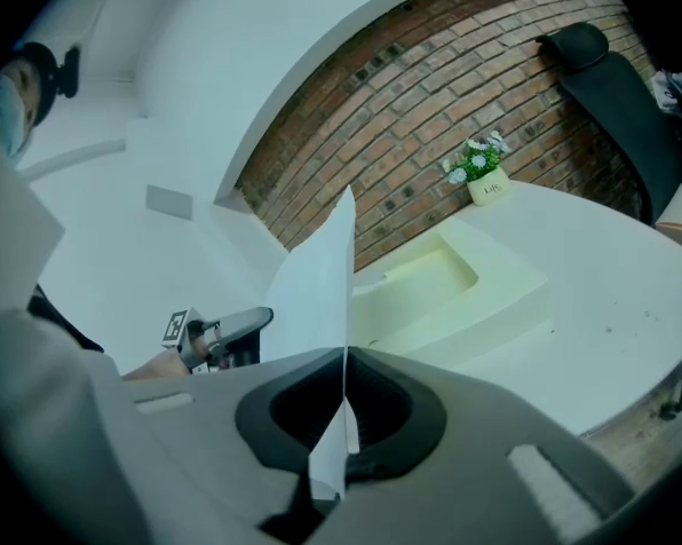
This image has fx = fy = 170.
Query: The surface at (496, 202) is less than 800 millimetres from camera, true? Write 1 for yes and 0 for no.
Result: 1
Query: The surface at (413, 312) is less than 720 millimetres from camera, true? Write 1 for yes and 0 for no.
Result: 1
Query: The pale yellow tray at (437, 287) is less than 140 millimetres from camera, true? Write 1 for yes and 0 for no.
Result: 0
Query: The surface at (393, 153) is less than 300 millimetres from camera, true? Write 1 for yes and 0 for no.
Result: 0
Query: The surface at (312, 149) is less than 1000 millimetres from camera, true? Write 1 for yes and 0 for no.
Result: 1
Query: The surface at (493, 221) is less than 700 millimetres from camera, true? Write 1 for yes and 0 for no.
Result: 1
